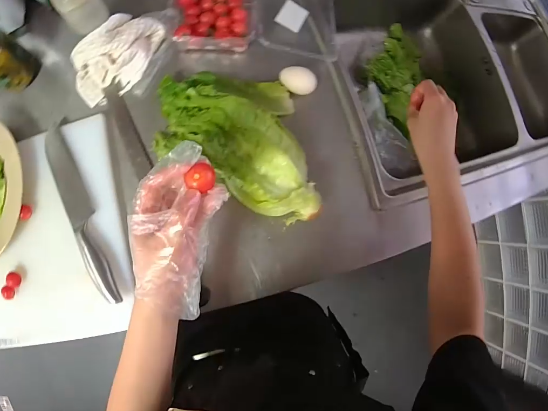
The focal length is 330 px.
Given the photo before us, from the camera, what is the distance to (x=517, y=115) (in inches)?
21.80

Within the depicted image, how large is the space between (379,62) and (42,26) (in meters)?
0.693

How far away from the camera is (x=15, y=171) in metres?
0.383

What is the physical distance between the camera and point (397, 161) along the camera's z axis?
661 millimetres

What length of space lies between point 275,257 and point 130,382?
0.858 feet

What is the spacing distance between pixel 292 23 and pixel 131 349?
0.505 metres

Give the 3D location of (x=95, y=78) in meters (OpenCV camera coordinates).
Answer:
(-0.271, -0.204, 0.438)

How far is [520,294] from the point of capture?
1.100m

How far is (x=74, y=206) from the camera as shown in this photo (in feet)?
1.335

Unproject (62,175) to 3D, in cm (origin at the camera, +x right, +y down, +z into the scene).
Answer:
(-30.3, -4.6, 40.9)

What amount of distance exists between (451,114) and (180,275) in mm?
370

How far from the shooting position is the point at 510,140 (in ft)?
1.876

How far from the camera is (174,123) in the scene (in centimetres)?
39.1

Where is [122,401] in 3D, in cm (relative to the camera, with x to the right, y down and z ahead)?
(-15.2, 21.0, 28.1)

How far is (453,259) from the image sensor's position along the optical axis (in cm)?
35.0

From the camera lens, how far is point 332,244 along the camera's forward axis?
49.2 centimetres
